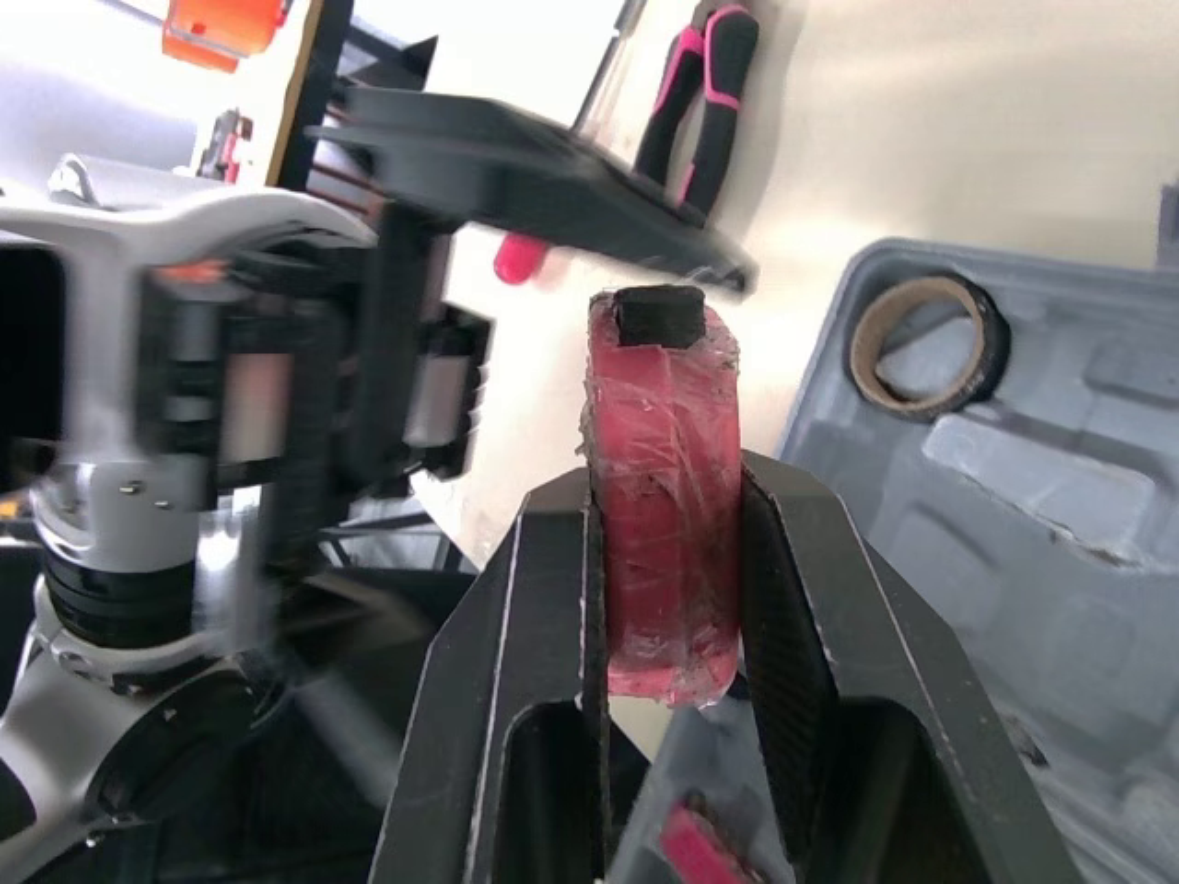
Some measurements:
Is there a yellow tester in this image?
No
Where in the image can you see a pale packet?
Pale packet not found
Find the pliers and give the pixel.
(710, 74)
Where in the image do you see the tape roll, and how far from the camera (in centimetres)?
(931, 343), 20.0 centimeters
